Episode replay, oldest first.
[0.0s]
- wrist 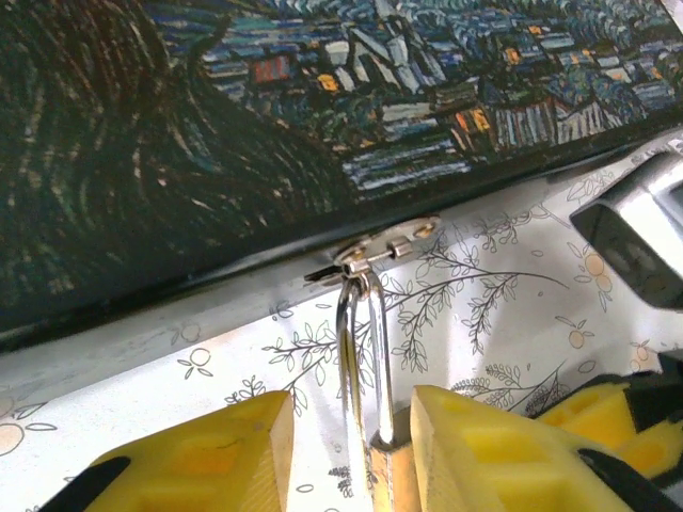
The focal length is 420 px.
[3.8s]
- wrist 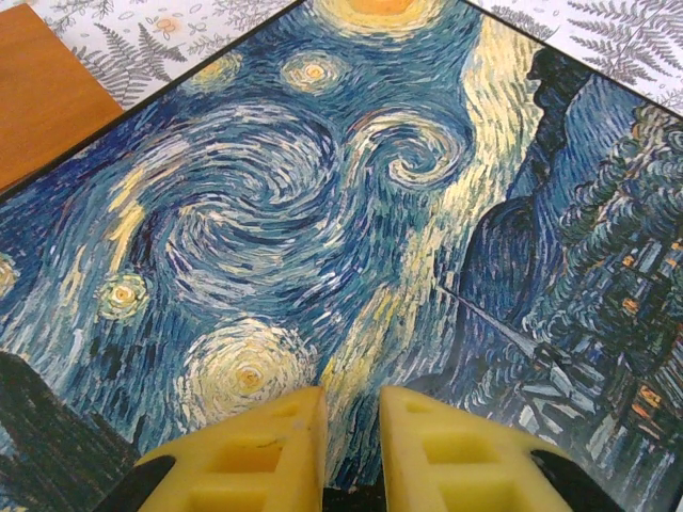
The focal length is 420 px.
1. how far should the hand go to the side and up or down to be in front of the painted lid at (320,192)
left by 0.9 cm; up by 3.5 cm
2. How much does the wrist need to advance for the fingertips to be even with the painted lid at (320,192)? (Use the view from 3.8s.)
~5.1 cm
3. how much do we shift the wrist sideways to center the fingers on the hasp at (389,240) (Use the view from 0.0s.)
right by 0.6 cm
